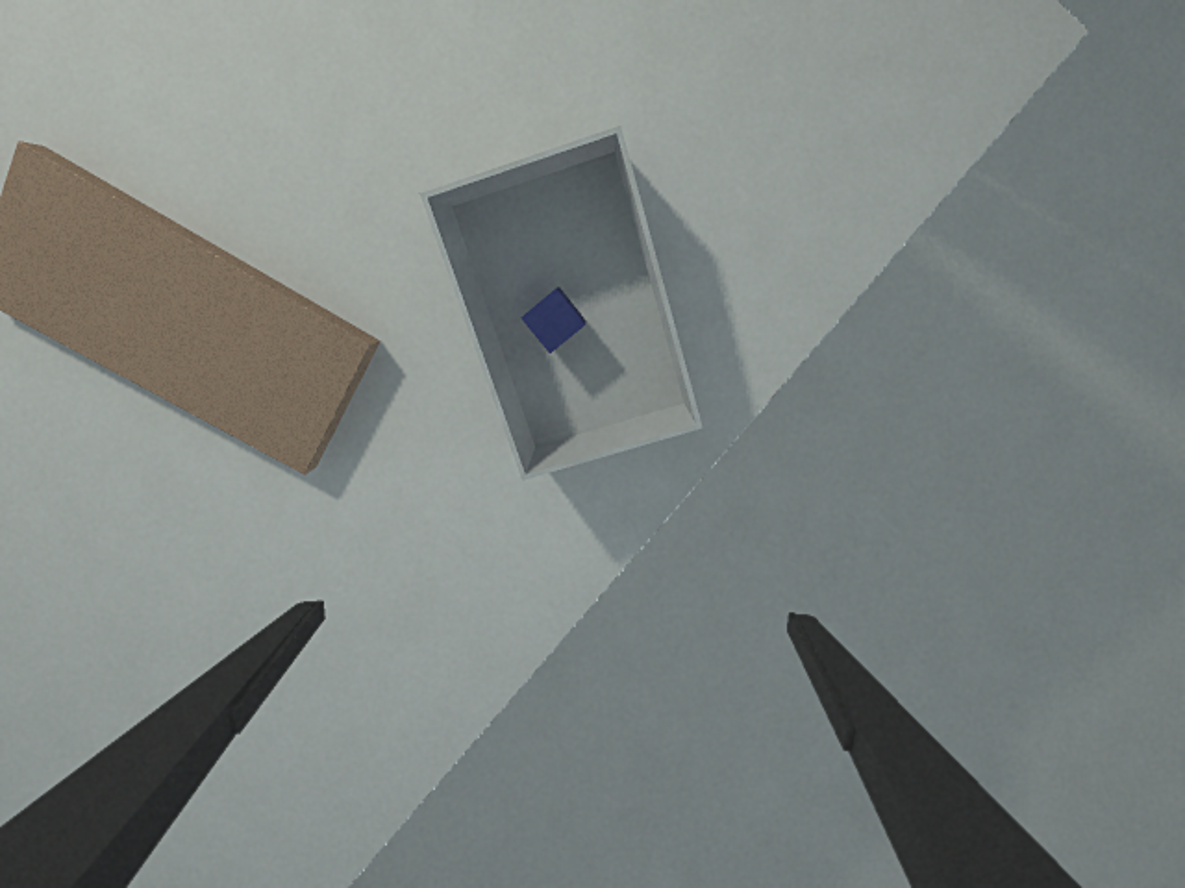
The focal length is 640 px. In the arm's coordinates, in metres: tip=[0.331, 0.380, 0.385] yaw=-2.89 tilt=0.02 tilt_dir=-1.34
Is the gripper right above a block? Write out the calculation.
Block: at (554, 320)
Going straight down, the gripper lands at: (590, 354)
Gap right in the image: about -0.024 m
Gap up in the image: about 0.026 m
Image right, in the arm's axes = (cos(yaw), sin(yaw)) = (cos(-2.89), sin(-2.89)) = (-0.969, -0.249)
Image up, in the arm's axes = (-sin(yaw), cos(yaw)) = (0.249, -0.969)
Move = gap right * image right + gap up * image up = -0.024 * (-0.969, -0.249) + 0.026 * (0.249, -0.969) = (0.030, -0.019) m
Goal = tip + move = (0.331, 0.380) + (0.030, -0.019) = (0.361, 0.361) m
Distance to move = sqrt(0.030^2 + (-0.019)^2) = 0.036 m
Lined up (within 0.02 m)? 0.036 >= 0.02, so no
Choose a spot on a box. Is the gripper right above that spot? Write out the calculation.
Box: at (173, 309)
Going straight down, the gripper lands at: (590, 354)
Gap right in the image: about -0.289 m
Gap up in the image: about 0.027 m
Image right, in the arm's axes = (cos(yaw), sin(yaw)) = (cos(-2.89), sin(-2.89)) = (-0.969, -0.249)
Image up, in the arm's axes = (-sin(yaw), cos(yaw)) = (0.249, -0.969)
Move = gap right * image right + gap up * image up = -0.289 * (-0.969, -0.249) + 0.027 * (0.249, -0.969) = (0.287, 0.046) m
Goal = tip + move = (0.331, 0.380) + (0.287, 0.046) = (0.618, 0.426) m
Distance to move = sqrt(0.287^2 + 0.046^2) = 0.291 m
Lined up (within 0.02 m)? 0.291 >= 0.02, so no
